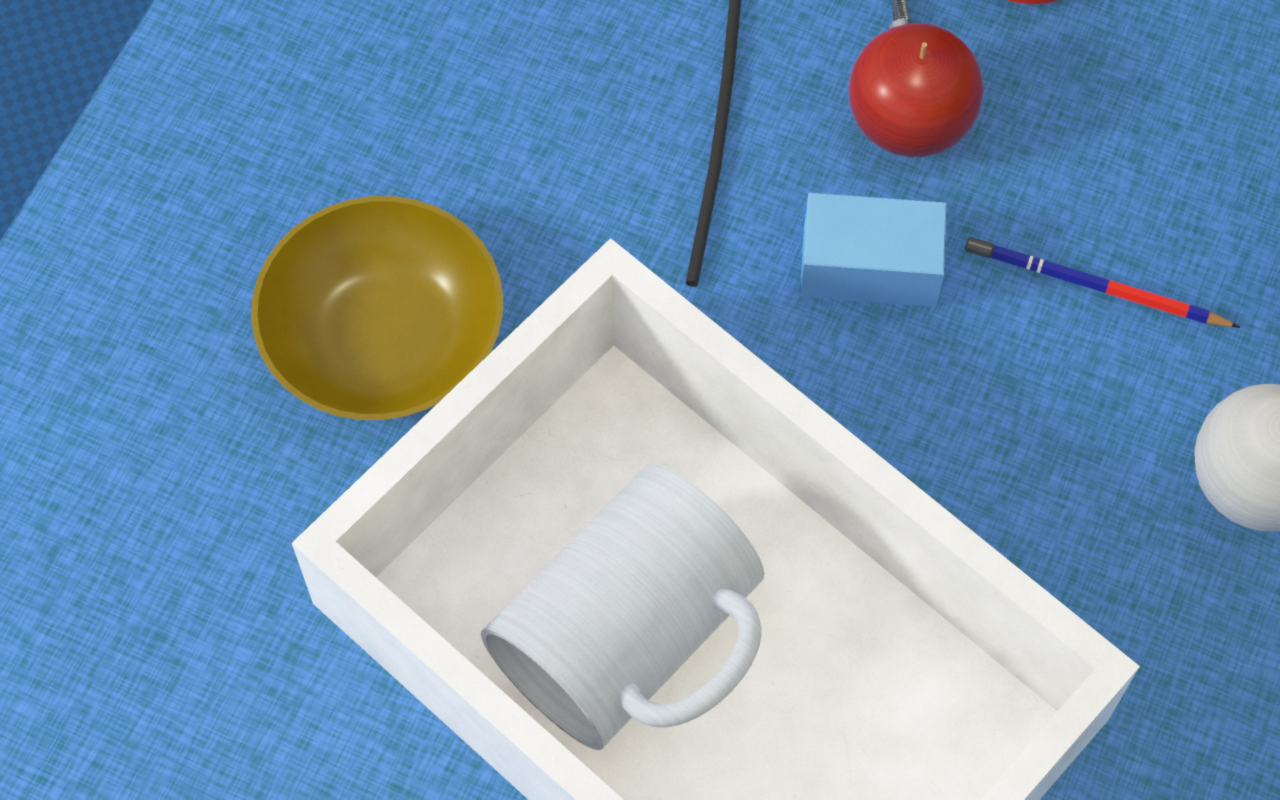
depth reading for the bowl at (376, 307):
1161 mm
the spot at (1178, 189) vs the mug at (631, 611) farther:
the spot at (1178, 189)
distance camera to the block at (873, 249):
1140 mm
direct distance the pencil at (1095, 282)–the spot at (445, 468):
327 mm
